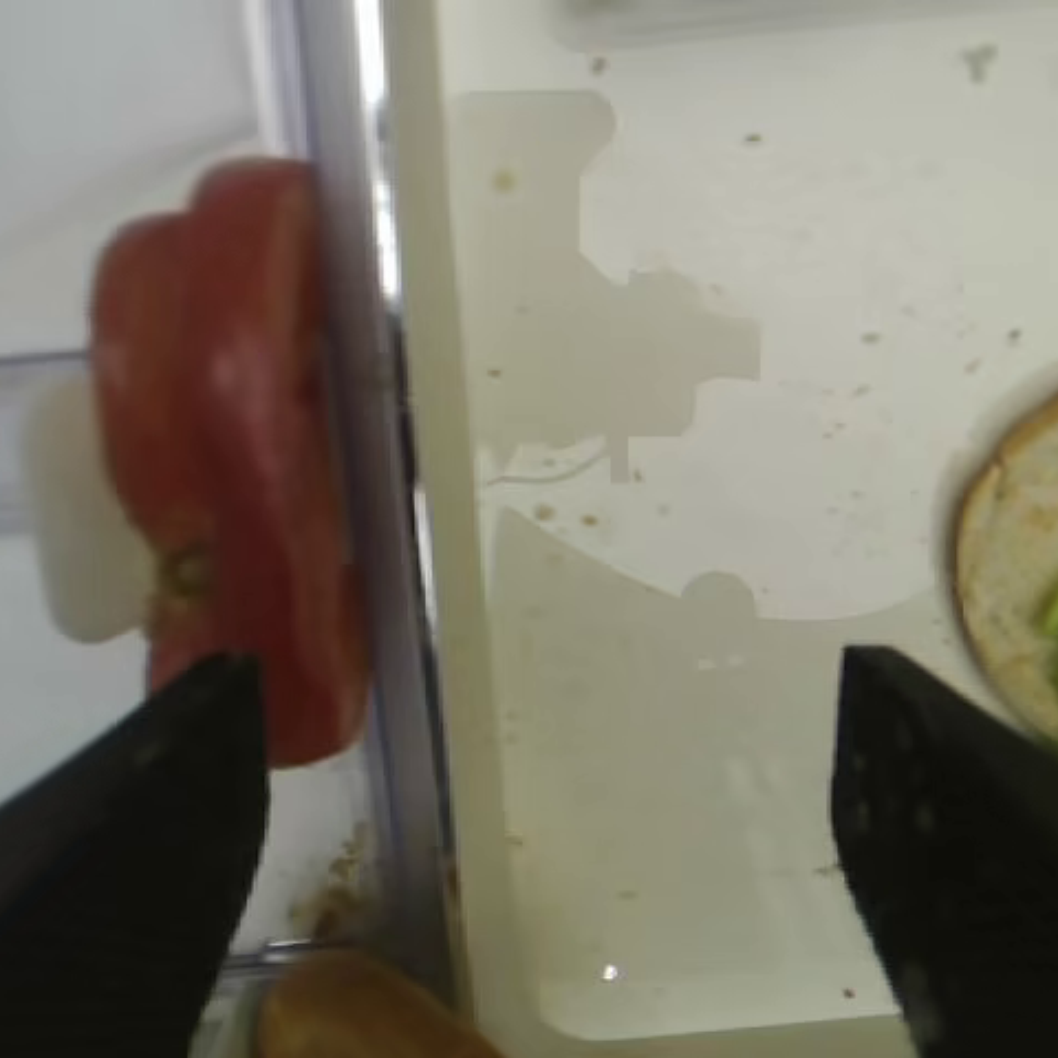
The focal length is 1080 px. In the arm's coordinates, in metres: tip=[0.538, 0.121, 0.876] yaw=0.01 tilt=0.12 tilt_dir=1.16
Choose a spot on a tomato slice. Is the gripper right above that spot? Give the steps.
Tomato slice: pixel (254, 309)
Where the gripper would land: (519, 496)
Error right in the image ~ -0.037 m
Error up in the image ~ 0.043 m
Image right, in the arm's axes = (cos(yaw), sin(yaw)) = (cos(0.01), sin(0.01)) = (1.000, 0.010)
Image up, in the arm's axes = (-sin(yaw), cos(yaw)) = (-0.010, 1.000)
Move = error right * image right + error up * image up = -0.037 * (1.000, 0.010) + 0.043 * (-0.010, 1.000) = (-0.037, 0.043) m
New position = tip + move = (0.538, 0.121) + (-0.037, 0.043) = (0.501, 0.164) m
Distance to move = sqrt((-0.037)**2 + 0.043**2) = 0.057 m
Lined up (within 0.02 m)? 0.057 >= 0.02, so no
